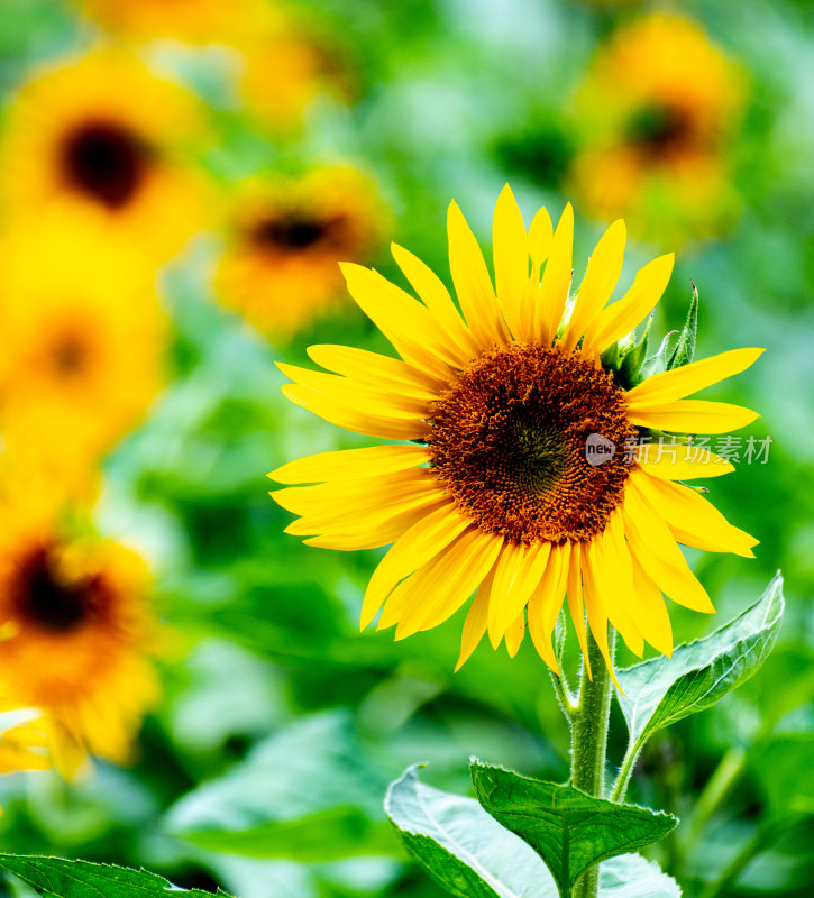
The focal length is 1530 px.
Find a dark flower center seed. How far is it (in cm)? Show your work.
Position in the image: (531, 445)
Opposite edges: (468, 368), (603, 528)
Size in the image = sqrt((603 - 468)^2 + (528 - 368)^2) = 209 px
Physical size: about 7.3 cm
Depth = focal length * physical size / size in the image = 1530 * 7.3 / 209 = 53.4 cm
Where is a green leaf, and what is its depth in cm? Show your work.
Position in the image: (291, 799)
Opposite edges: (165, 822), (385, 781)
Size in the image = sqrt((385 - 165)^2 + (822 - 781)^2) = 224 px
Physical size: about 10.3 cm
Depth = focal length * physical size / size in the image = 1530 * 10.3 / 224 = 70.4 cm
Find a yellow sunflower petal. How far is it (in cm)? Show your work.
Position in the image: (355, 493)
Opposite edges: (279, 504), (436, 482)
Size in the image = sqrt((436 - 279)^2 + (504 - 482)^2) = 159 px
Physical size: about 5.4 cm
Depth = focal length * physical size / size in the image = 1530 * 5.4 / 159 = 52.0 cm
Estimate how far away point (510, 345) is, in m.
0.531
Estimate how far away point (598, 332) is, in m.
0.511
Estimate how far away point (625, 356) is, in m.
0.510
